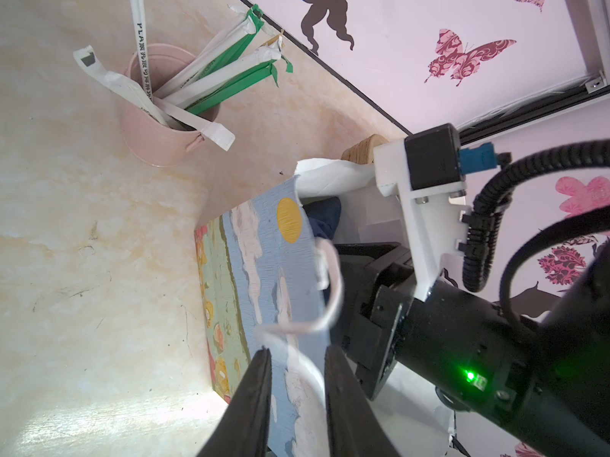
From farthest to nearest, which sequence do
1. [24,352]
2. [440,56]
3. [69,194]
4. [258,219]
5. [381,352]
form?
[440,56] → [69,194] → [24,352] → [258,219] → [381,352]

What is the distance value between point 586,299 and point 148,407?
40.0 cm

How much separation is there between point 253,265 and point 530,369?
18.2 centimetres

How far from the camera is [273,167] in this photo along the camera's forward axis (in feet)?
1.538

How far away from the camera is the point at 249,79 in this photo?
271 millimetres

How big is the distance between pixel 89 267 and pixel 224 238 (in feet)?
0.549

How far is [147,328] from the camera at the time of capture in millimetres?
317

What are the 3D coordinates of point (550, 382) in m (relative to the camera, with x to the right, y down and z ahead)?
(0.109, 0.064, 0.120)

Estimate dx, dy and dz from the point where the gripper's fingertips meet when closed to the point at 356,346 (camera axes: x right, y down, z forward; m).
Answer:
(0.034, 0.018, 0.059)

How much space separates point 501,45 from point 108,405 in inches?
37.05

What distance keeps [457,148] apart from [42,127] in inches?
16.10

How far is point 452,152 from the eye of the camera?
0.137 metres

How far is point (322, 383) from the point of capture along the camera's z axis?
0.516 feet

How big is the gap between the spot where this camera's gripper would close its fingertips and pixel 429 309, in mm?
99

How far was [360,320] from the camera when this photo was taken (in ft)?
0.502

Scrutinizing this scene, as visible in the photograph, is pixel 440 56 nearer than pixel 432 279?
No

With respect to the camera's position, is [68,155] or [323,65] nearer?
[68,155]

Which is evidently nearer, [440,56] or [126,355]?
[126,355]

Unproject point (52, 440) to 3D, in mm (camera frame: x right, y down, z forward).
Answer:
(-254, 199, 256)

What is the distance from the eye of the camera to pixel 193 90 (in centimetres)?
27.6

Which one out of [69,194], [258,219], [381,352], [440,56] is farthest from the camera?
[440,56]

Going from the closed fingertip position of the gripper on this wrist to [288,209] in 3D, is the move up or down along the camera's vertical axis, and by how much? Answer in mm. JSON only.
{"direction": "up", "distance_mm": 60}

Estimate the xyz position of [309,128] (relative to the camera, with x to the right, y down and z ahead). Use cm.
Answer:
(0.8, -20.0, 54.1)

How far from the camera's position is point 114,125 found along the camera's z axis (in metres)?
0.318

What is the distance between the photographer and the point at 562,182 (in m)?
0.660

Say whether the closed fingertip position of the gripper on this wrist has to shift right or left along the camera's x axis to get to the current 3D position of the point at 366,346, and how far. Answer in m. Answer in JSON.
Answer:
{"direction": "right", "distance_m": 0.039}

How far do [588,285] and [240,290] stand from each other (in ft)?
0.751
